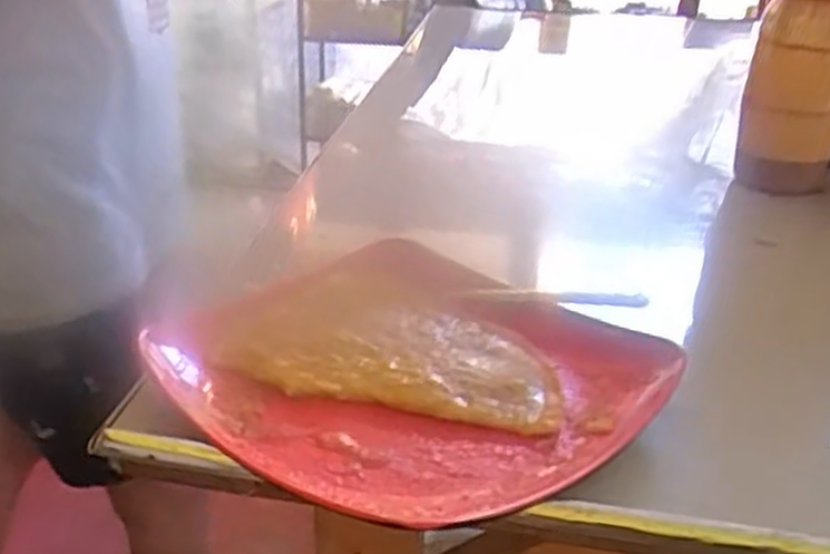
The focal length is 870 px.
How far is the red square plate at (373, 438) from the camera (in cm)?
41.8
